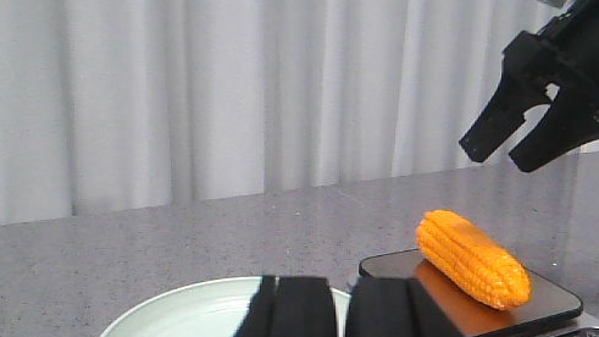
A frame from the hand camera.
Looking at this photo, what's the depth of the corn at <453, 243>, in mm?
479 mm
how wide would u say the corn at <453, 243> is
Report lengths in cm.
4.2 cm
